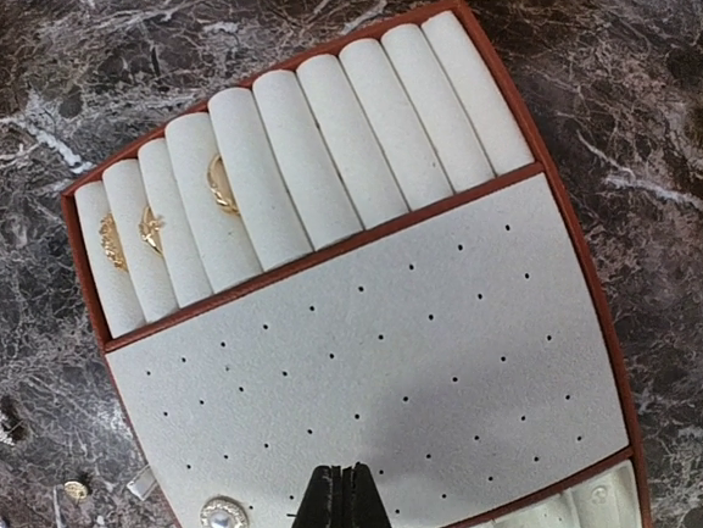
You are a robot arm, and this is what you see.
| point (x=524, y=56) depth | 13.1 cm. |
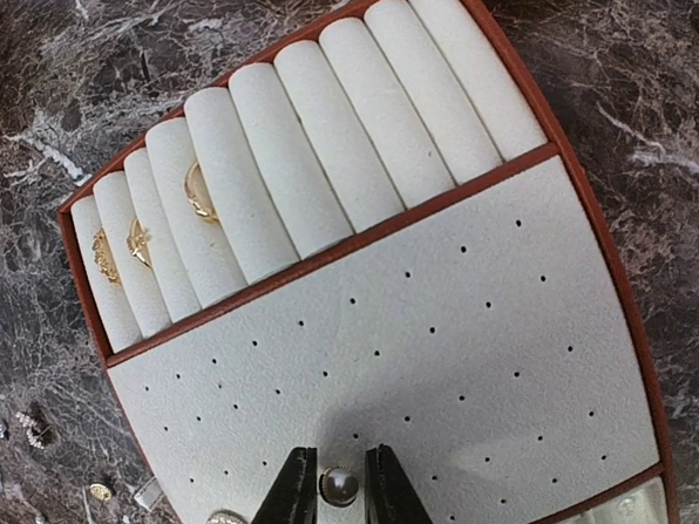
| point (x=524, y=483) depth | 8.7 cm. |
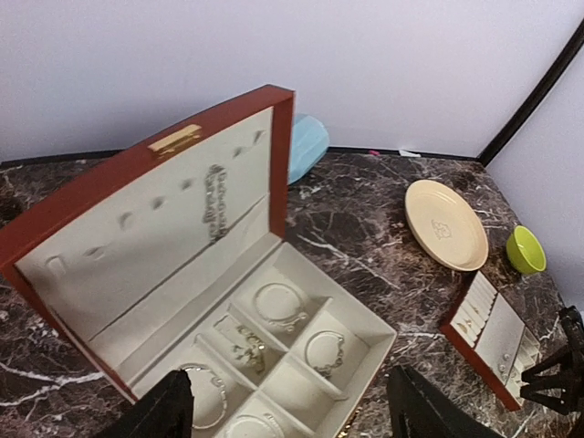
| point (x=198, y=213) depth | 23.5 cm. |
